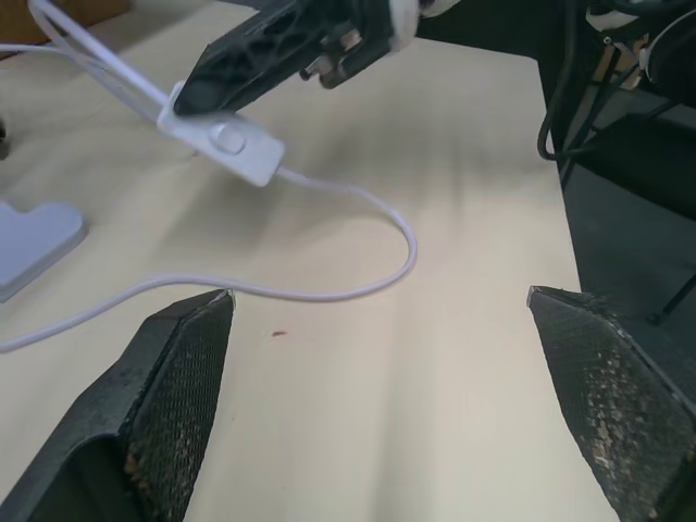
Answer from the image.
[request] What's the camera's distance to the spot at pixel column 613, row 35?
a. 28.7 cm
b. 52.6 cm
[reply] a
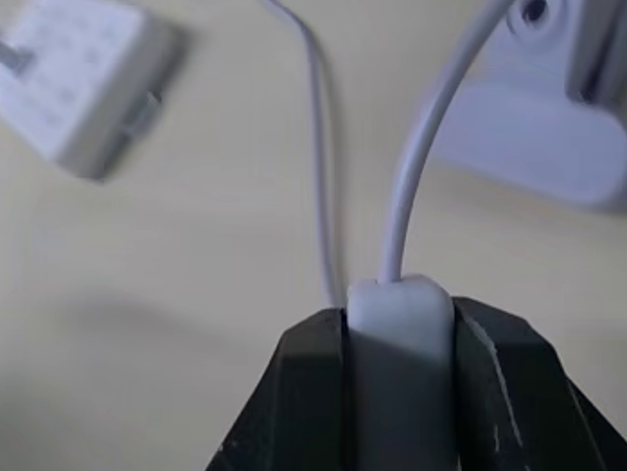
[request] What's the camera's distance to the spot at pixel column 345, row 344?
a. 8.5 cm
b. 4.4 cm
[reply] a
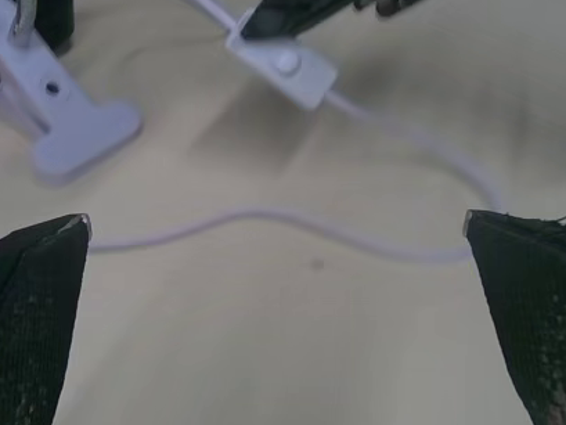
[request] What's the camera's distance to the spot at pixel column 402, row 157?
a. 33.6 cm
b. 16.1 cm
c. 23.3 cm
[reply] a
